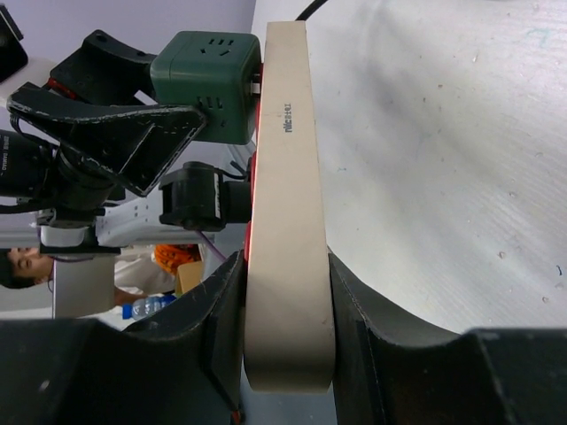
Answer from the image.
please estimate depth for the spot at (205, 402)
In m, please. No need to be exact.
About 0.07 m from the camera.
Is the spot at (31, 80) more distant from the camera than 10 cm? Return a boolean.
true
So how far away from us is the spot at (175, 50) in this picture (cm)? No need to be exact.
About 22 cm from the camera.
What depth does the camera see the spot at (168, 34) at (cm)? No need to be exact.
The spot at (168, 34) sits about 61 cm away.
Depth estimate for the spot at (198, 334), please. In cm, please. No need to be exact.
Close to 7 cm.
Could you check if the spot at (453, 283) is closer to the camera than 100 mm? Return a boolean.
false
